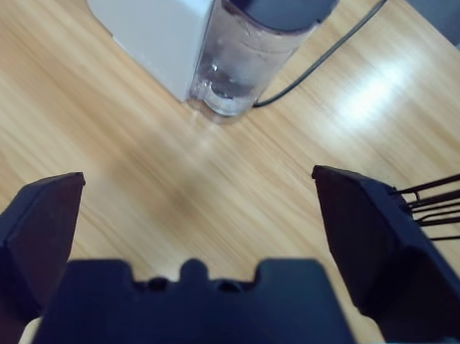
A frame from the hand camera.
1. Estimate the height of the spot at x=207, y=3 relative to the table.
It's 15.4 centimeters up.
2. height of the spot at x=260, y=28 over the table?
Its height is 16.4 centimeters.
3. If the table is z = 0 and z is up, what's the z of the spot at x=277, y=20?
It's 16.6 centimeters up.
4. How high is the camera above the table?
It's 33.9 centimeters up.
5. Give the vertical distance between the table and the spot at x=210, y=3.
Its height is 15.4 centimeters.
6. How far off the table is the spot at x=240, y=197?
Its height is 0.0 centimeters.
